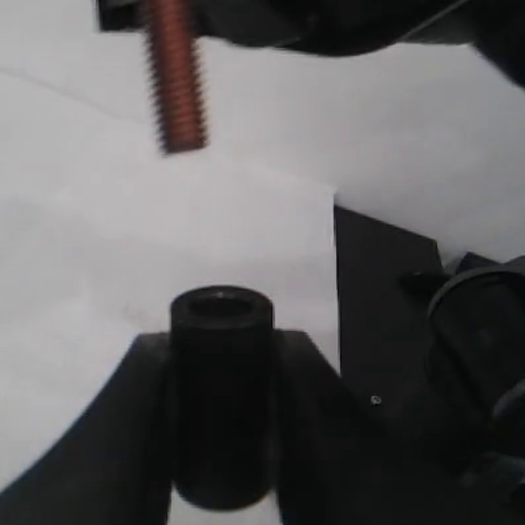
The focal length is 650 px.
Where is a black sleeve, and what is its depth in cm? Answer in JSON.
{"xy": [223, 392], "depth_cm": 10.1}
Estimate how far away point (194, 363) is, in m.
0.102
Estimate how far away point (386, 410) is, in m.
0.532
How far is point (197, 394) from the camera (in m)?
0.102
